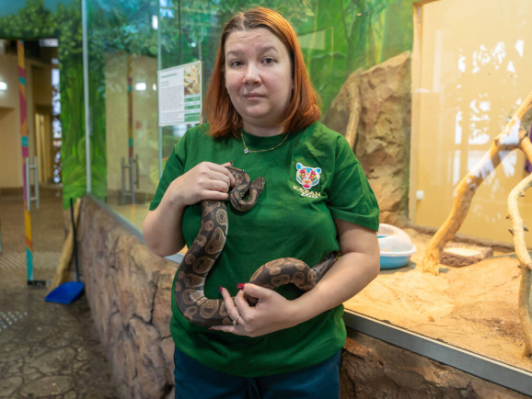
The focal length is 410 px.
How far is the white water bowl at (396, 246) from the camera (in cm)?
240.4
